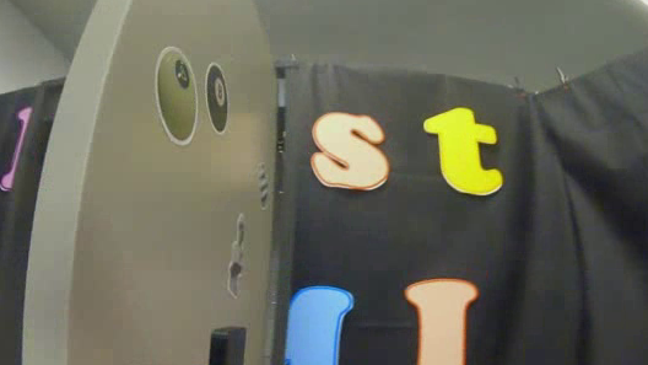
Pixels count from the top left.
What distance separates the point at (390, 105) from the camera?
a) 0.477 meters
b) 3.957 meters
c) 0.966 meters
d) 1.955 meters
c) 0.966 meters
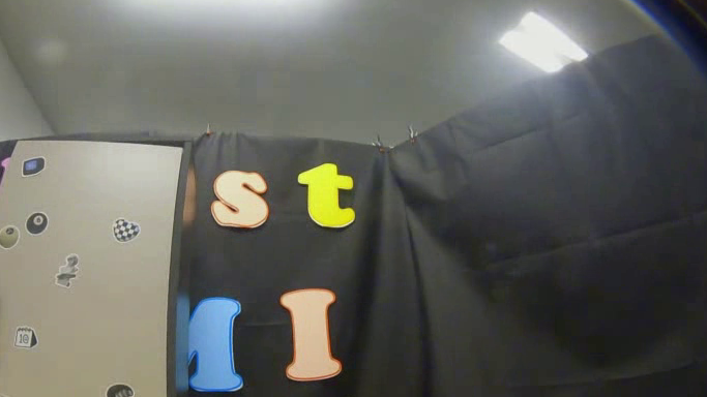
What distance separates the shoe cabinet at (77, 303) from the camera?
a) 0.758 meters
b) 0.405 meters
b) 0.405 meters
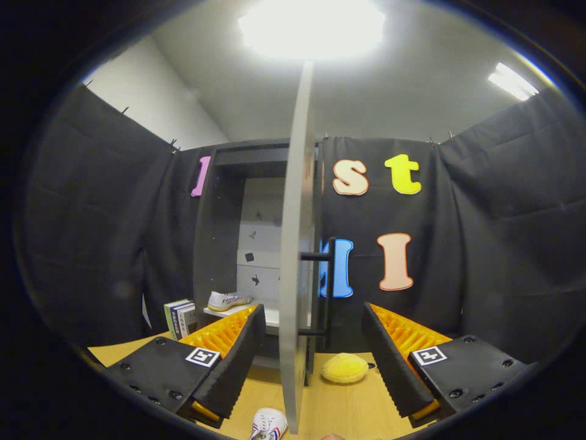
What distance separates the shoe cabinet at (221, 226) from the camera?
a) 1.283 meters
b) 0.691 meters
b) 0.691 meters
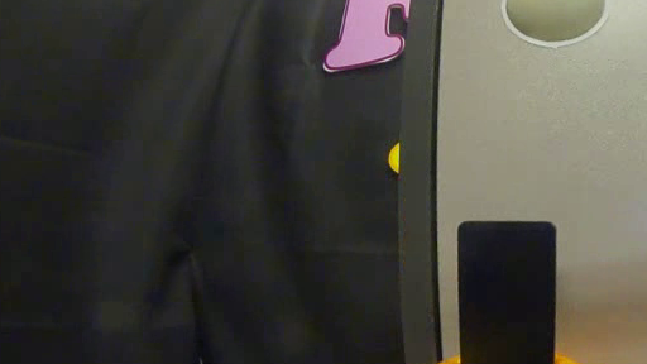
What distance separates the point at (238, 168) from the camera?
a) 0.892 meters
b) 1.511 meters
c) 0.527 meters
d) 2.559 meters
a) 0.892 meters
